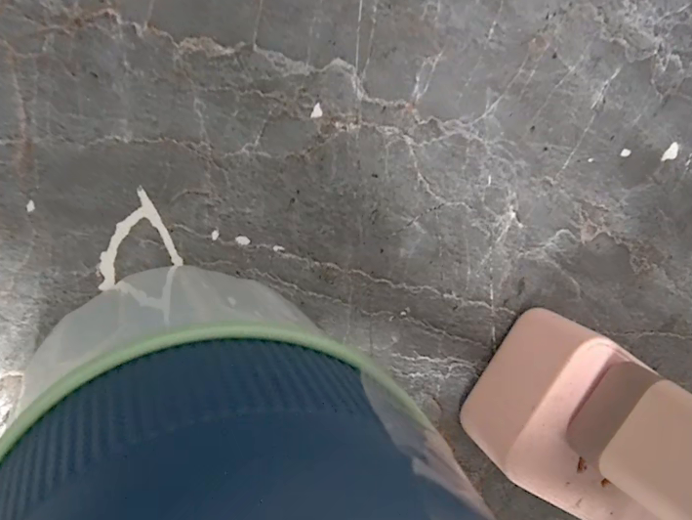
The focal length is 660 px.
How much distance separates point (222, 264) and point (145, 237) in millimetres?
20

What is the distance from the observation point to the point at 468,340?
19.9 centimetres

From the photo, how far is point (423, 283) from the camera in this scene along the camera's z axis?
7.39 inches

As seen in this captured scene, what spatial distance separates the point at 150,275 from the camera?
154mm

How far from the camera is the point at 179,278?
15.5 cm

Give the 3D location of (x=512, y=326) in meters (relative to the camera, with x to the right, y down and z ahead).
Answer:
(0.048, 0.019, 0.204)

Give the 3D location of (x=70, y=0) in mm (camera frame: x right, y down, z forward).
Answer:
(-58, -51, 134)

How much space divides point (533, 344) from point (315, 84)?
9.1 centimetres

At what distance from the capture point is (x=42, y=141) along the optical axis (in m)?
0.138

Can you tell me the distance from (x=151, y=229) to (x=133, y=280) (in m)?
0.012

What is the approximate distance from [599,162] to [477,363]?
0.063 metres

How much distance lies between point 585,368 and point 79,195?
0.440 feet

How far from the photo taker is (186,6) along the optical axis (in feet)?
0.471

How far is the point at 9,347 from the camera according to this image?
0.145 meters

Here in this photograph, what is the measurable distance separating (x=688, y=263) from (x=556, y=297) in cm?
4.9

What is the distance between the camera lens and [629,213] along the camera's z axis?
8.27 inches

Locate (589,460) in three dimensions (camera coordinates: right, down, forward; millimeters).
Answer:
(62, 50, 180)

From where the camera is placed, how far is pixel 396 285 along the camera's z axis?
0.604 ft
